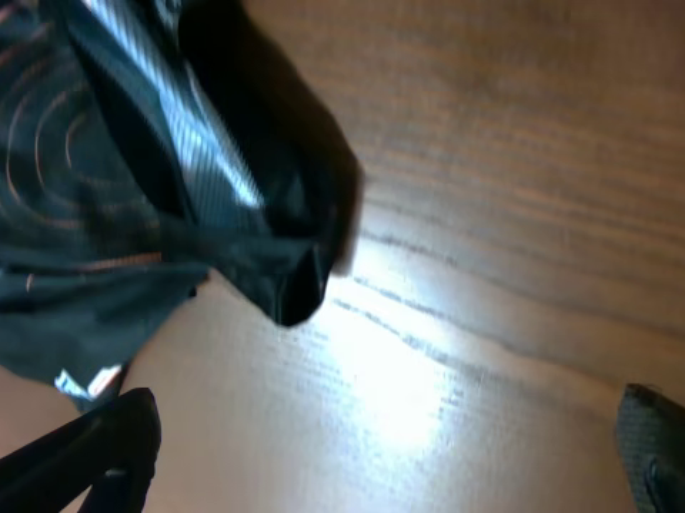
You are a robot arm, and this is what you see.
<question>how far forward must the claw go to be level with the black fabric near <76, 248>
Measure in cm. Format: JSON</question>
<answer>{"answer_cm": 10.3}</answer>
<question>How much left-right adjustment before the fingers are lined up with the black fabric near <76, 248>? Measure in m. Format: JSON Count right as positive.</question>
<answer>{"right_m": -0.129}</answer>
